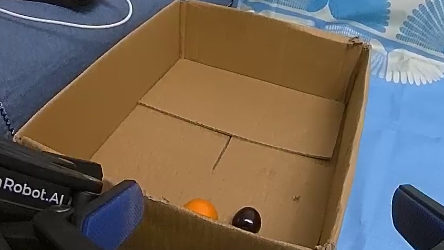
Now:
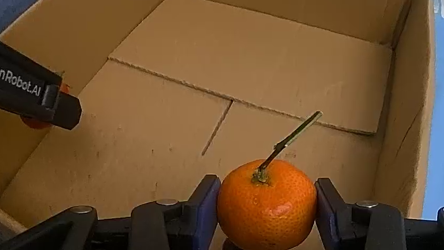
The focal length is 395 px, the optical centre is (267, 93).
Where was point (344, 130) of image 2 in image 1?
[309, 156]
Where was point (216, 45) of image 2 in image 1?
[217, 99]
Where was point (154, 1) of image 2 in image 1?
[169, 64]
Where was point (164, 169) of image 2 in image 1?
[185, 178]
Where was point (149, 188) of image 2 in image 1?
[176, 190]
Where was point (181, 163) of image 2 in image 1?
[197, 175]
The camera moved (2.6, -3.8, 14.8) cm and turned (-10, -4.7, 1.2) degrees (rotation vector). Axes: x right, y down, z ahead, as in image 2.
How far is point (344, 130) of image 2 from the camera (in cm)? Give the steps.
Match in image 1: (309, 156)
Lens distortion: small
Without the rotation = (309, 156) rotated by (10, 4.7, -1.2) degrees = (342, 86)
Parallax in y = 86 - 130 = -44 px
Pixels from centre = 86 - 93 = -7 px
Depth = (focal length * move down - pixels from centre * move ahead) / parallax = (395 * (-3.8) - (-7) * 14.8) / (-44) = (-1501 - (-103.6)) / (-44) = -1397.4 / (-44) = 31.8 cm
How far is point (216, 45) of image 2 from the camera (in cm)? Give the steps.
Match in image 1: (217, 99)
Lens distortion: small
Without the rotation = (217, 99) rotated by (10, 4.7, -1.2) degrees = (249, 30)
Parallax in x = 249 - 216 = 33 px
Pixels from centre = 249 - 267 = -18 px
Depth = (focal length * move right - pixels from centre * move ahead) / parallax = (395 * 2.6 - (-18) * 14.8) / 33 = (1027 - (-266.4)) / 33 = 1293.4 / 33 = 39.2 cm
